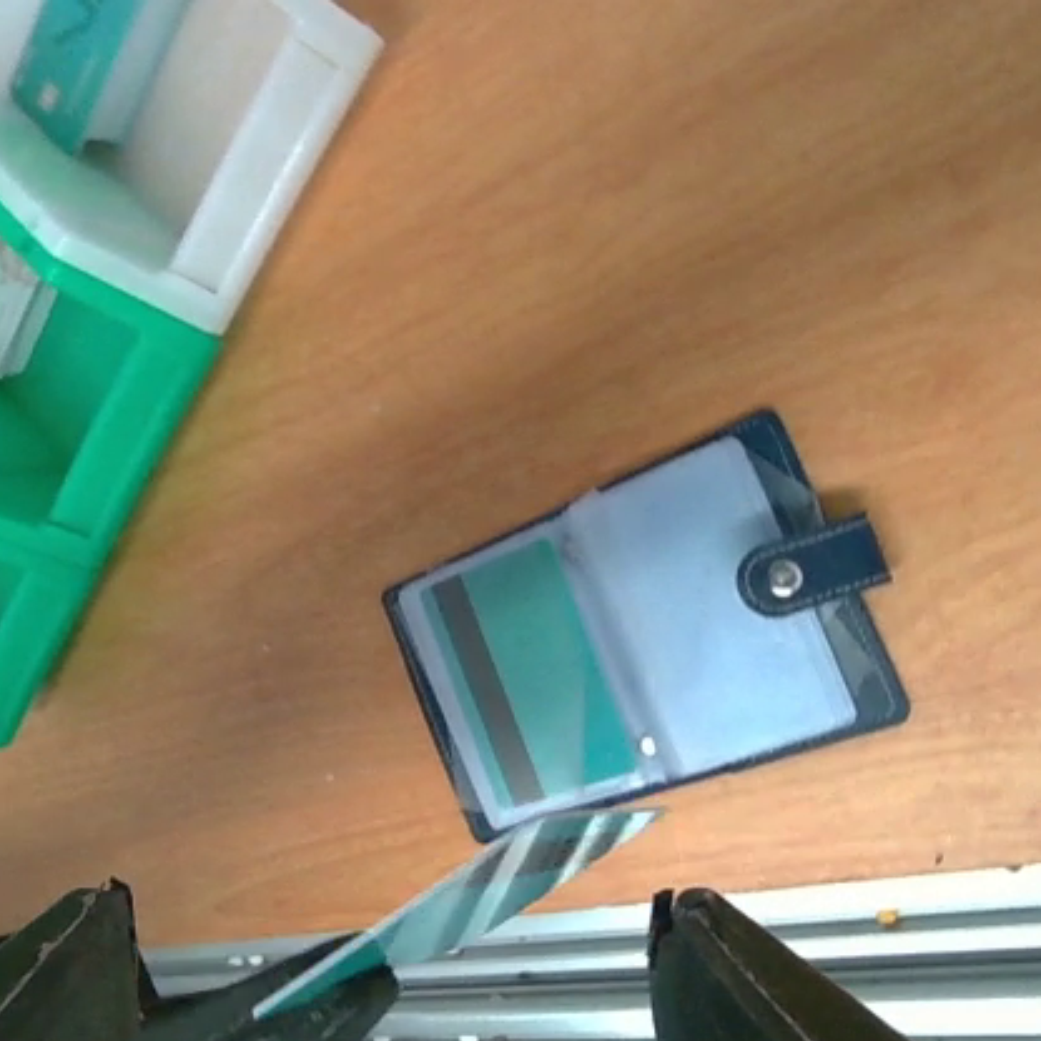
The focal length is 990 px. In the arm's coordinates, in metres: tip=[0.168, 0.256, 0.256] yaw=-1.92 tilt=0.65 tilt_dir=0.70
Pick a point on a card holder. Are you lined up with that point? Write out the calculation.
Card holder: pixel (671, 633)
Where the gripper would land if lowered vertically: (842, 610)
Gap right in the image ≈ -0.050 m
Gap up in the image ≈ -0.012 m
Image right, in the arm's axes = (cos(yaw), sin(yaw)) = (cos(-1.92), sin(-1.92)) = (-0.342, -0.940)
Image up, in the arm's axes = (-sin(yaw), cos(yaw)) = (0.940, -0.342)
Move = gap right · image right + gap up · image up = -0.050 · (-0.342, -0.940) + (-0.012) · (0.940, -0.342) = (0.006, 0.051) m
New position = tip + move = (0.168, 0.256) + (0.006, 0.051) = (0.174, 0.307) m
Length of the move = √(0.006² + 0.051²) = 0.051 m
Lined up (within 0.02 m)? 0.051 ≥ 0.02, so no
